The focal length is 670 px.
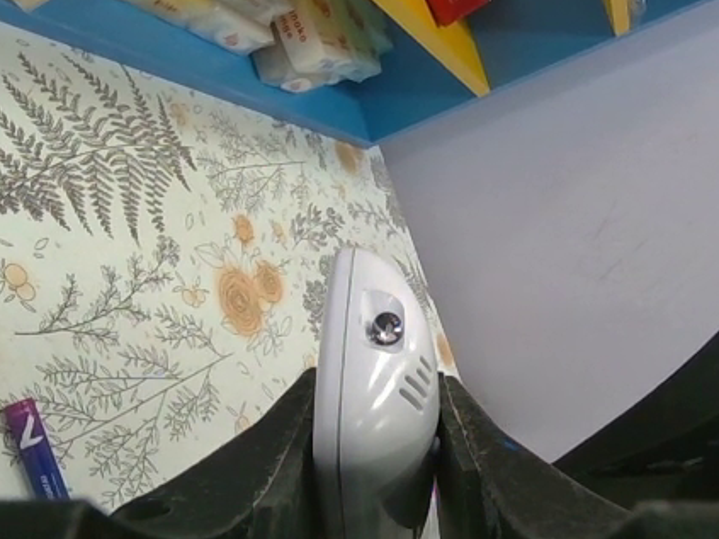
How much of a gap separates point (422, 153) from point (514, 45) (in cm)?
18.8

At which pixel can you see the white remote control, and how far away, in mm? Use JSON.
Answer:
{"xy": [369, 454], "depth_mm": 111}

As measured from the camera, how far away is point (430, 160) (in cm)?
79.1

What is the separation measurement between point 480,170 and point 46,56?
524 mm

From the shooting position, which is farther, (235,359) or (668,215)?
(668,215)

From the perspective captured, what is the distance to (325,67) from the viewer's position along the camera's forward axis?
0.52 metres

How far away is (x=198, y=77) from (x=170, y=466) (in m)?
0.25

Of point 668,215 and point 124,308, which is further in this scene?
point 668,215

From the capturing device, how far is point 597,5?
0.60 metres

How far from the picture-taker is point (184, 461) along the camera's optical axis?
12.70 inches

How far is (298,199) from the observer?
53.0 centimetres

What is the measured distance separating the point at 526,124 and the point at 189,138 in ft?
1.45

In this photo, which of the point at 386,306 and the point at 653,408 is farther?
the point at 653,408

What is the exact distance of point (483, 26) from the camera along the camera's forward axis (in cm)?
65.1

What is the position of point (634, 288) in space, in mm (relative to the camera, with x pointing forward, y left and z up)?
(722, -304, -21)

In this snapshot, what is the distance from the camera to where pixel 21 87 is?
0.31m

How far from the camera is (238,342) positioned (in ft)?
1.30

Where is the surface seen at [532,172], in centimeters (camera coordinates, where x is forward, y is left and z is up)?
(74.9, -19.5, 10.8)
